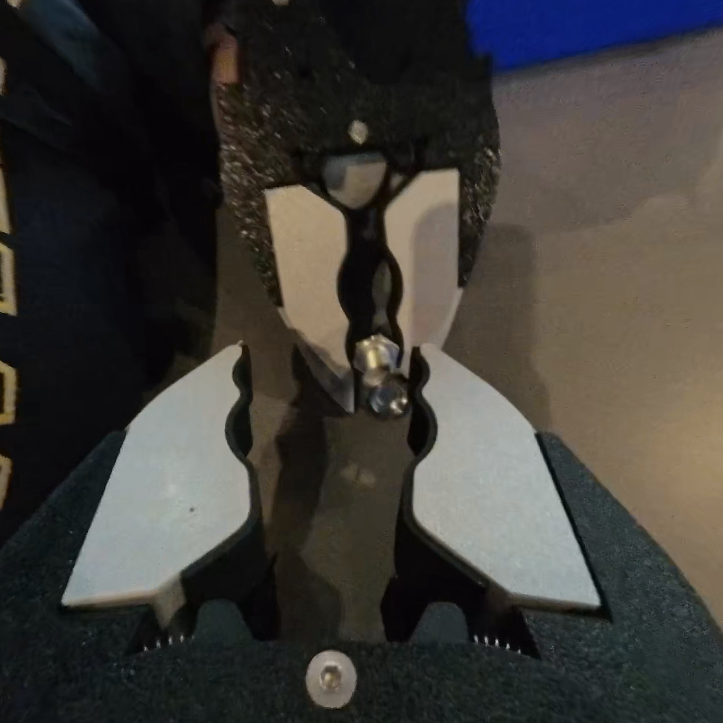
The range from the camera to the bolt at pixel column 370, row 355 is 0.160 metres.
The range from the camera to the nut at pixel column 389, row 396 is 0.165 metres.
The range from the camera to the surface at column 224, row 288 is 0.224 metres.
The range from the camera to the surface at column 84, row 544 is 0.063 metres.
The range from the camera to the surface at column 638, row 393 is 0.194 metres.
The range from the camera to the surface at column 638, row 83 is 0.263 metres.
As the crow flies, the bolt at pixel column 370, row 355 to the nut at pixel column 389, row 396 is 0.018 metres.
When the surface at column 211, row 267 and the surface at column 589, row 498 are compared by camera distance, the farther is the surface at column 211, row 267.
